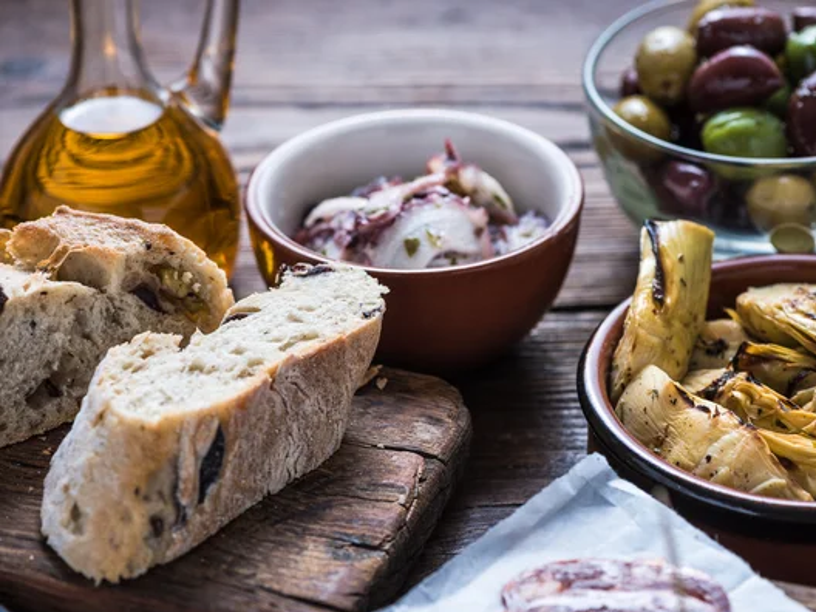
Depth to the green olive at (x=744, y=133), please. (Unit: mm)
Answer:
643 mm.
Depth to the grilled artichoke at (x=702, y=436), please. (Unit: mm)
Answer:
541 mm.
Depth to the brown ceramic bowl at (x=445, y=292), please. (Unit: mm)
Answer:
602 mm.
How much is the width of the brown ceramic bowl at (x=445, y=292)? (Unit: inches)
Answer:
Something like 3.9 in.
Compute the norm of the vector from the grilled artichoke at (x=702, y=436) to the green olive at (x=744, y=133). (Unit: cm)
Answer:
The distance is about 13.8 cm.
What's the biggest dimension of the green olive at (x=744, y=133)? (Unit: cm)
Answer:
close to 2.6 cm
